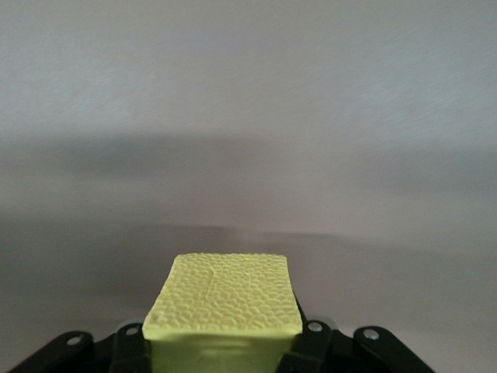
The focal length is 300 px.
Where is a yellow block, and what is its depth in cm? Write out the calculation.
Pixel: (225, 315)
Opposite edges: (149, 313), (299, 313)
Size in pixels = 299 - 149 = 150 px
Actual size ~ 5.7 cm
Distance = focal length * actual size / size in pixels = 300 * 5.7 / 150 = 11.4 cm
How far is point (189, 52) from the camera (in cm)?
20.4
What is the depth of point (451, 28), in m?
0.19
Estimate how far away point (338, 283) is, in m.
0.23
